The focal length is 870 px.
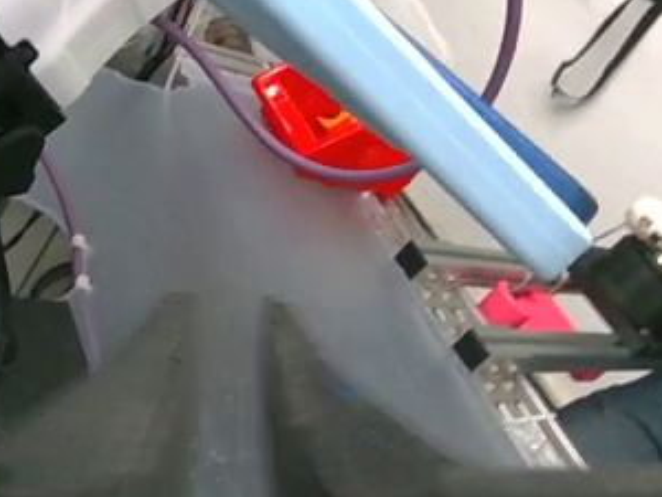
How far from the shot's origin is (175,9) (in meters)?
0.788

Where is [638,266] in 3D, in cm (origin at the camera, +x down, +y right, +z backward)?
(1.8, 33.2, -98.1)

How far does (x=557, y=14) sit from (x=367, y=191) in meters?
1.696

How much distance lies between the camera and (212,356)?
58.8cm

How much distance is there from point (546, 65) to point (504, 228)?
2376 millimetres

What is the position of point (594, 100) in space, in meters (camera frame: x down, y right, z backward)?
(-0.388, 0.684, -2.325)

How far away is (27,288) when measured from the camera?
525 mm

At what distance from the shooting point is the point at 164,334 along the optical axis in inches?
4.68

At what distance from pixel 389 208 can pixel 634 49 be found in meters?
1.615

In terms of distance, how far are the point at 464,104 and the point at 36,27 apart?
0.339 meters

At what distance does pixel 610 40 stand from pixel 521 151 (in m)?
2.324

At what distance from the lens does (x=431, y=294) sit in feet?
2.726

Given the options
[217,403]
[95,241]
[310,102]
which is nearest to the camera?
[217,403]

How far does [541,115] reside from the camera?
94.59 inches

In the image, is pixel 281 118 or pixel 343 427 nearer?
pixel 343 427

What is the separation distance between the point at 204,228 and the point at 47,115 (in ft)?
0.860

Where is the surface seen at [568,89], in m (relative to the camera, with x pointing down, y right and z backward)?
(-0.423, 0.624, -2.352)

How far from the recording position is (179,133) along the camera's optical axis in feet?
2.510

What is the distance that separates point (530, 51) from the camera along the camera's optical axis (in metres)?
2.428

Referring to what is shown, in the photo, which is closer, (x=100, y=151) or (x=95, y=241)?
(x=95, y=241)

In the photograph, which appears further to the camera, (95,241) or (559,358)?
(559,358)

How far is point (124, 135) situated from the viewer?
71.0 centimetres

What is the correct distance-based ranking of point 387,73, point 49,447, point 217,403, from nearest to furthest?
point 49,447
point 387,73
point 217,403
